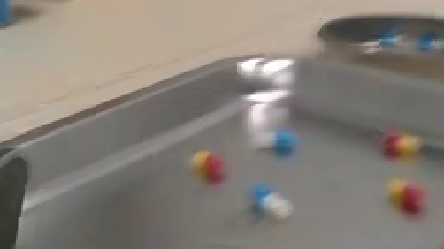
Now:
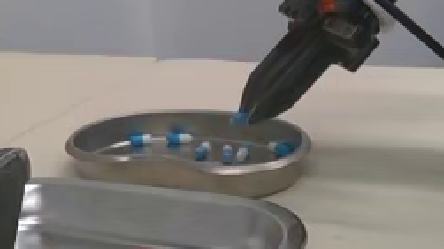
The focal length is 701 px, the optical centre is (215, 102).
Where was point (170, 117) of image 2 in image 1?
[423, 23]
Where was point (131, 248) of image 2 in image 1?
[379, 131]
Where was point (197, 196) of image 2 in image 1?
out of view
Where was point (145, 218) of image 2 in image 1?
[396, 105]
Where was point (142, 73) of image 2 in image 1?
out of view
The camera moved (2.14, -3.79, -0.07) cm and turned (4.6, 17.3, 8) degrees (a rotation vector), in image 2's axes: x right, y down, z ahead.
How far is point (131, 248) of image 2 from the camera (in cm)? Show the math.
In image 1: (379, 131)
Lens distortion: small
Corrected for the turn = (379, 131) rotated by (-4.6, -17.3, -8) degrees = (172, 178)
Disparity in y = 178 - 248 = -70 px
Pixels from centre = 178 - 102 = 76 px
Depth = (focal length * move down - pixels from centre * move ahead) / disparity = (701 * (-3.79) - 76 * (-0.07)) / (-70) = (-2656.79 - (-5.32)) / (-70) = -2651.47 / (-70) = 37.9 cm
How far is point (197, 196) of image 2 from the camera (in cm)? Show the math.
In image 1: out of view, so can't triangulate
Depth by eye: about 38.6 cm
